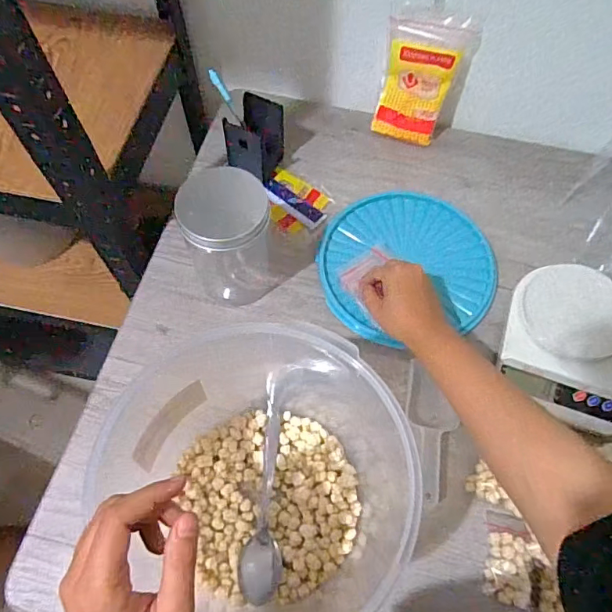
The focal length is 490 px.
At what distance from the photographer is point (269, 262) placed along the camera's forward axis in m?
0.596

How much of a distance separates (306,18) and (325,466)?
564 millimetres

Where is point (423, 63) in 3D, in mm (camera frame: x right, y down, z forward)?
(144, -298, 614)

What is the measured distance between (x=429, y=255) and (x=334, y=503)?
0.315 m

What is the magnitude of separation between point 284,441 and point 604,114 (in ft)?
1.873

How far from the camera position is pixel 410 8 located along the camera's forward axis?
588 millimetres

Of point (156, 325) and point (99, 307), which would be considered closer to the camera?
point (156, 325)

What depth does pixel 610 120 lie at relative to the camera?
62.8 cm

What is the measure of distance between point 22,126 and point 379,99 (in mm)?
443

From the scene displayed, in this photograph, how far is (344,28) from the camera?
64.3 cm

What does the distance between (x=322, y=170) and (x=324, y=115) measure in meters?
0.109

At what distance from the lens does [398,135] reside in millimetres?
692

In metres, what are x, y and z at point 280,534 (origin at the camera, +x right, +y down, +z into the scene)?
(-0.024, 0.213, 0.443)

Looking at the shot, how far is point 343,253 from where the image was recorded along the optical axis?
595mm

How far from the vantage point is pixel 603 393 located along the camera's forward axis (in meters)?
0.503

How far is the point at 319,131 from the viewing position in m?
0.708

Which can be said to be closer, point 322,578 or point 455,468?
point 322,578

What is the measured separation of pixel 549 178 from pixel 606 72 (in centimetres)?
13.3

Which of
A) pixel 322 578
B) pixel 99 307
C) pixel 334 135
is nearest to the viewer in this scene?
pixel 322 578

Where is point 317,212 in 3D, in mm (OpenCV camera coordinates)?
(15, -119, 628)

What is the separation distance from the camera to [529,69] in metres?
0.652

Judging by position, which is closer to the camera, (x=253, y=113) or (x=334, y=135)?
(x=253, y=113)

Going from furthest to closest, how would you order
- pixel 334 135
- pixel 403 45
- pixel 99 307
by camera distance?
pixel 99 307
pixel 334 135
pixel 403 45
